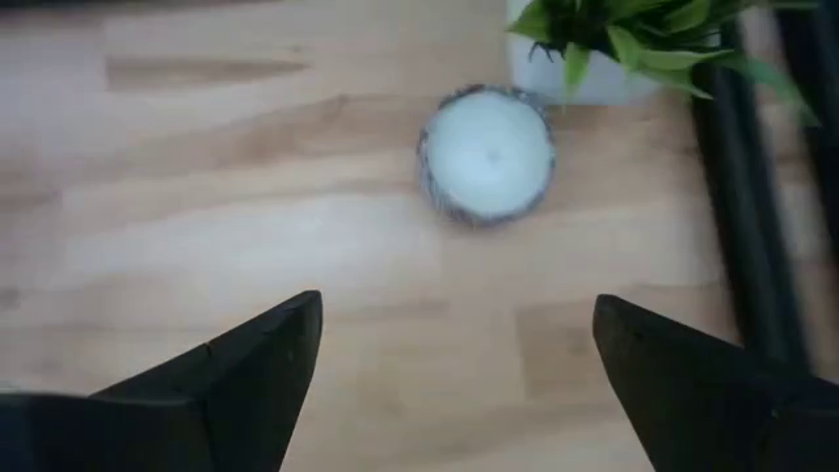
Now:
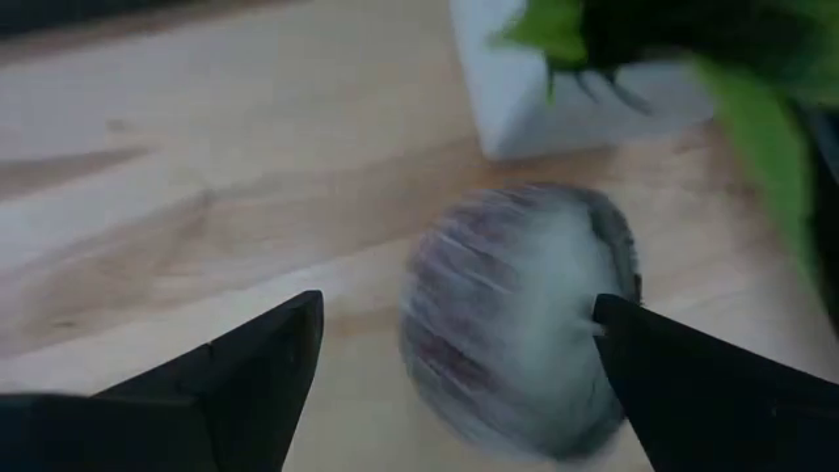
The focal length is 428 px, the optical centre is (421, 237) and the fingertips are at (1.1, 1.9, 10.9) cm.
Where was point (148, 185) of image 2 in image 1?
[309, 86]
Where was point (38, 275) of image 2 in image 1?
[245, 129]
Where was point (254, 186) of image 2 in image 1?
[372, 96]
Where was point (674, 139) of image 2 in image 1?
[642, 111]
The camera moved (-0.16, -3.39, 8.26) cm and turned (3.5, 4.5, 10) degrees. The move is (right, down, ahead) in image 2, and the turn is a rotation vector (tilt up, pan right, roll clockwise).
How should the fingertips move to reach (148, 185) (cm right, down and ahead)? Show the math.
Match in image 1: (309, 86)
Lens distortion: small
With the camera's turn undone = (309, 86) rotated by (-3.5, -4.5, -10) degrees = (252, 136)
Parallax in x = 252 - 148 = 104 px
Pixels from centre = 252 - 421 = -169 px
Depth = (focal length × move right - pixels from centre × move ahead) / parallax = (428 × (-0.16) - (-169) × 8.26) / 104 = (-68.48 - (-1395.94)) / 104 = 1327.46 / 104 = 12.8 cm
Right of the camera = (x - centre x) × depth / focal length = (148 - 421) × 12.8 / 428 = -8.2 cm
Down from the camera = (y - centre y) × depth / focal length = (185 - 237) × 12.8 / 428 = -1.6 cm
From the fingertips = (right, down, depth) - fingertips = (-8.2, -1.6, 12.8) - (1.1, 1.9, 10.9) = (-9.3, -3.5, 1.9) cm
Between the fingers? no
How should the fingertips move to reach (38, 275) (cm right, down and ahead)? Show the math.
Match in image 1: (245, 129)
Lens distortion: small
With the camera's turn undone = (245, 129) rotated by (-3.5, -4.5, -10) degrees = (192, 189)
Parallax in x = 192 - 38 = 154 px
Pixels from centre = 192 - 421 = -229 px
Depth = (focal length × move right - pixels from centre × move ahead) / parallax = (428 × (-0.16) - (-229) × 8.26) / 154 = (-68.48 - (-1891.54)) / 154 = 1823.06 / 154 = 11.8 cm
Right of the camera ≈ -10.7 cm
Down from the camera ≈ 1.1 cm
From the fingertips = (right, down, depth) - fingertips = (-10.7, 1.1, 11.8) - (1.1, 1.9, 10.9) = (-11.8, -0.8, 0.9) cm
Between the fingers? no
